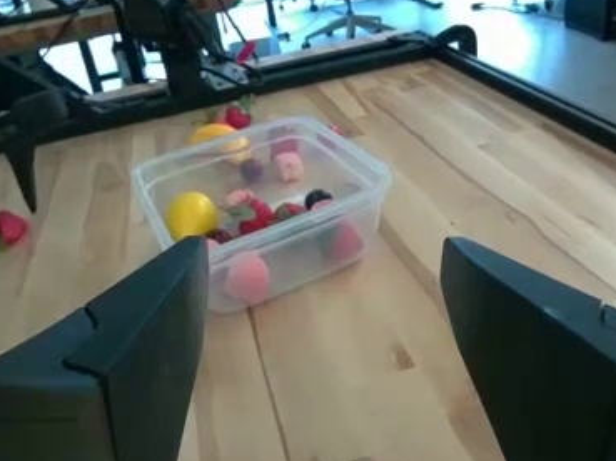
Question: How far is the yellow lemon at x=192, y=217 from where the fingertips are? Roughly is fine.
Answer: 0.34 m

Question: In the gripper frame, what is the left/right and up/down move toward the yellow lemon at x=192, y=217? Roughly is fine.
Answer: left: 0.09 m, then down: 0.13 m

